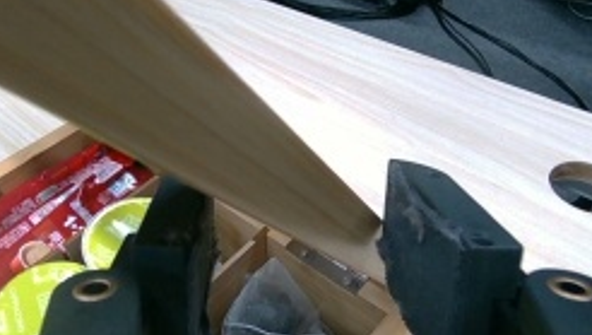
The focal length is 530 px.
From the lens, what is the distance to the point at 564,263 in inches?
12.90

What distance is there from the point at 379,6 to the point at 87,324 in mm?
1883

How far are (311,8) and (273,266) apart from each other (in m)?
1.665

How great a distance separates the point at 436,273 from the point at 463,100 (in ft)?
1.283

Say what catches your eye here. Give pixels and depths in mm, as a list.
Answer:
- raised lid (46, 32): 45 mm

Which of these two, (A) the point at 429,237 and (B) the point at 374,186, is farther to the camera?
(B) the point at 374,186

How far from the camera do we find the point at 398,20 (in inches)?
71.64

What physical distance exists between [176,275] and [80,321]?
14mm

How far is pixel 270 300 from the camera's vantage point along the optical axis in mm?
218

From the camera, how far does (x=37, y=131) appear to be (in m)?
0.418

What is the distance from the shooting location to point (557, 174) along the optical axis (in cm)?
38.9

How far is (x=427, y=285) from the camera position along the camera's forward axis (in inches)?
3.27

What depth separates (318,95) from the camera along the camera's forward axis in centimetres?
45.1

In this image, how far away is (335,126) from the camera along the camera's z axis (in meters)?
0.421

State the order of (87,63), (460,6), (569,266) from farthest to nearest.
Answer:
(460,6) → (569,266) → (87,63)

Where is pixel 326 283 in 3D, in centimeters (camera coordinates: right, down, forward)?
(1.3, 5.0, 23.0)

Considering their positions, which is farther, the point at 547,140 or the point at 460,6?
the point at 460,6

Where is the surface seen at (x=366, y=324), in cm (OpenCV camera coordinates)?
(3.0, 6.7, 22.8)
